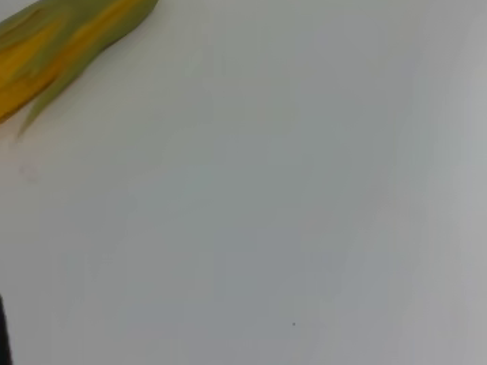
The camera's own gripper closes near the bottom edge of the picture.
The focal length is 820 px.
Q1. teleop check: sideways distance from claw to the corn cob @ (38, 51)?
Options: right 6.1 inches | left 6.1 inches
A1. left 6.1 inches

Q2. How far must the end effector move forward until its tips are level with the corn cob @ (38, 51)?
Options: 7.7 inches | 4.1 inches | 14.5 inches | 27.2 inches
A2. 14.5 inches

